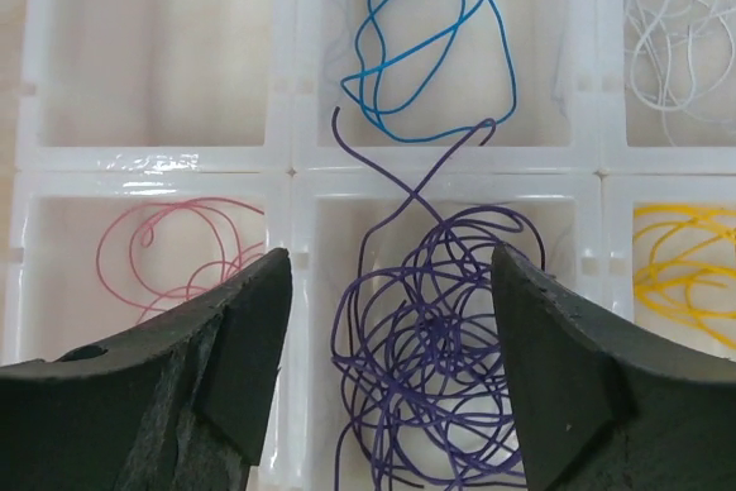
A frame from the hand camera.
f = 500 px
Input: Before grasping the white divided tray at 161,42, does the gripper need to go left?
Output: Yes
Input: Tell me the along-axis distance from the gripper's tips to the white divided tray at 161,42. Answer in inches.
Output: 6.7in
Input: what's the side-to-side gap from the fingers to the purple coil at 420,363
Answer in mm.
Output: 12mm to the right
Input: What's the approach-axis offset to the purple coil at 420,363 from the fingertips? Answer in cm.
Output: 1.3cm
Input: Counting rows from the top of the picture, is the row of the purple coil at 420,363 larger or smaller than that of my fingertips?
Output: Larger
